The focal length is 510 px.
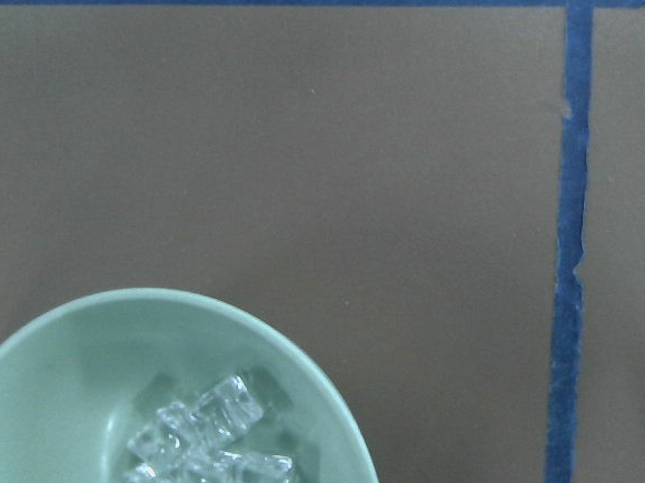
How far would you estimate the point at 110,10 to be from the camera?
0.705 feet

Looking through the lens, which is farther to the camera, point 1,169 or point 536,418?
point 1,169

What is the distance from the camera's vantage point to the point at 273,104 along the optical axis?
201mm

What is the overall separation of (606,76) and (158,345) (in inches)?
7.40

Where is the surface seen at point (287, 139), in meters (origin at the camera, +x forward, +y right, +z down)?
(0.200, -0.014, -0.040)

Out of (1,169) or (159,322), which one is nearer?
(159,322)

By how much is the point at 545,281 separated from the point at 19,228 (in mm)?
207

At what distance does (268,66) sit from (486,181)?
0.095 meters

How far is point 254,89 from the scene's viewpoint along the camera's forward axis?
0.203 m

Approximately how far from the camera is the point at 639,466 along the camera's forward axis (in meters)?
0.173

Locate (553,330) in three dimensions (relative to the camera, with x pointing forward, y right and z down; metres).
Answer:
(0.180, 0.081, 0.031)

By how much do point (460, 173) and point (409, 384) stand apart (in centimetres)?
8.0

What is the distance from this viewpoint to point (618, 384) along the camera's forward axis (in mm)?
176

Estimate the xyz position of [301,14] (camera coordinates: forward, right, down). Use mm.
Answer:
(203, -8, -90)

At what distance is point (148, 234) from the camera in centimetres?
20.5

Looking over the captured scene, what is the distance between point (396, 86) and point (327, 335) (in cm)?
9.8

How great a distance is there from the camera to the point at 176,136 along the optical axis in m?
0.206

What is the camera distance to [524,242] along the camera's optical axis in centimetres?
18.4

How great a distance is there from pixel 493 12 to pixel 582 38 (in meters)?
0.034

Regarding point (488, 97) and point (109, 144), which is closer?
point (488, 97)

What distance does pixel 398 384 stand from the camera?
186mm
